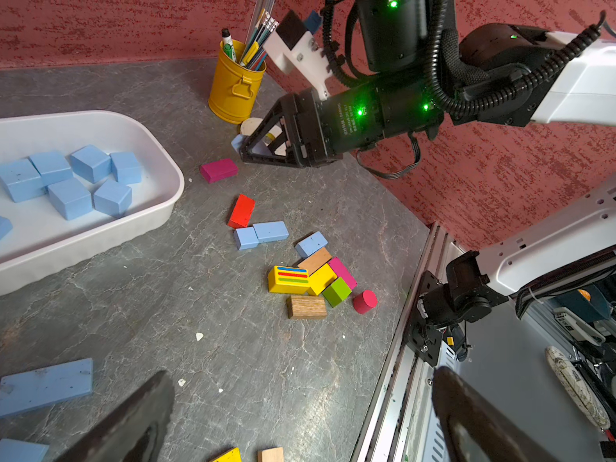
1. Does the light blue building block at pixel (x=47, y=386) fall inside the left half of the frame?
yes
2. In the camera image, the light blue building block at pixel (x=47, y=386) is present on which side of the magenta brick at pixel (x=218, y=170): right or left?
left
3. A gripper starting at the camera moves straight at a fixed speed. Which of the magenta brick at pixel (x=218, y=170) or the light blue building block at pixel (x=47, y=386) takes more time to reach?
the magenta brick
